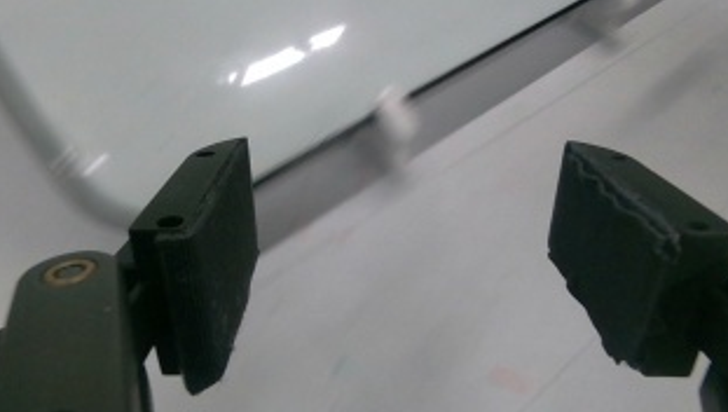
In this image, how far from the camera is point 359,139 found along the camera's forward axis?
8.98 inches

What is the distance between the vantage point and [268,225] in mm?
206

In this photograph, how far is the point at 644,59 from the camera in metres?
0.289

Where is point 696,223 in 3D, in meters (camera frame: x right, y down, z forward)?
(0.052, 0.003, 0.078)

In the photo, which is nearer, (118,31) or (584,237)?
(584,237)

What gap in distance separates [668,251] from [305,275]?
0.136 meters

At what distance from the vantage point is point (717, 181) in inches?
9.14

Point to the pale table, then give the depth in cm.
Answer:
(441, 410), 16.2 cm

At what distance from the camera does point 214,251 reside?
0.084m

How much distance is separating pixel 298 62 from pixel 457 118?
93 mm

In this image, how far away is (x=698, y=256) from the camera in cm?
7.5

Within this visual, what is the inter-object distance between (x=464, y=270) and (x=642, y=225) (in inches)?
4.58

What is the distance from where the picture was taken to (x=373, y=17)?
208 mm

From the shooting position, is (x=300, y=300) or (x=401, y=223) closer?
(x=300, y=300)

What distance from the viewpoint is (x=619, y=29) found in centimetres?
30.6

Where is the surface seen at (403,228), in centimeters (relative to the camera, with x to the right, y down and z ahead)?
(1.6, 0.9, 20.8)

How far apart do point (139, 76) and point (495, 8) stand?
160 millimetres

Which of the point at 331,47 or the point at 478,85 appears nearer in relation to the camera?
the point at 331,47
